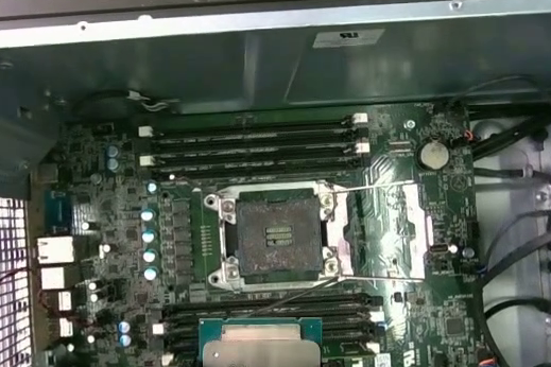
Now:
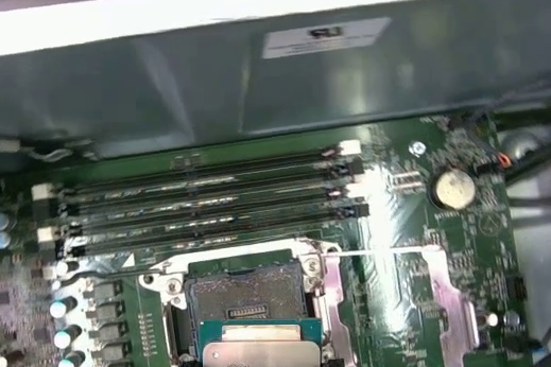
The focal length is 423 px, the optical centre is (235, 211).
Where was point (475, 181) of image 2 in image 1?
[449, 151]
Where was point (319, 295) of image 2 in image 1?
[330, 221]
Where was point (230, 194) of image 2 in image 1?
[273, 146]
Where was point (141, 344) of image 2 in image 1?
[201, 247]
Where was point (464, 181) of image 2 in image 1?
[441, 150]
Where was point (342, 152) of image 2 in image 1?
[354, 121]
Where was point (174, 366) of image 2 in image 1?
[224, 263]
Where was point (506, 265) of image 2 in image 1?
[468, 214]
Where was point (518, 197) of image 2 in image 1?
[483, 168]
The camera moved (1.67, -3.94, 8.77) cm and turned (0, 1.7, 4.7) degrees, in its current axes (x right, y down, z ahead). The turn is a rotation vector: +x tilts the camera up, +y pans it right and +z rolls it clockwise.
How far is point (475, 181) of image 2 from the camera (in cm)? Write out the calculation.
In image 1: (449, 151)
Lens distortion: small
Corrected for the turn = (449, 151) rotated by (0, -1.7, -4.7) degrees = (428, 135)
Disparity in x = 428 - 475 = -47 px
Pixels from centre = 428 - 235 = 193 px
Depth = (focal length * move right - pixels from centre * move ahead) / disparity = (423 * 1.67 - 193 * 8.77) / (-47) = (706.41 - 1692.61) / (-47) = -986.2 / (-47) = 21.0 cm
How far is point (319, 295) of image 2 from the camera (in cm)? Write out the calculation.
In image 1: (330, 221)
Lens distortion: small
Corrected for the turn = (330, 221) rotated by (0, -1.7, -4.7) degrees = (317, 214)
Disparity in y = 214 - 295 = -81 px
Pixels from centre = 214 - 211 = 3 px
Depth = (focal length * move down - pixels from centre * move ahead) / disparity = (423 * (-3.94) - 3 * 8.77) / (-81) = (-1666.62 - 26.31) / (-81) = -1692.93 / (-81) = 20.9 cm
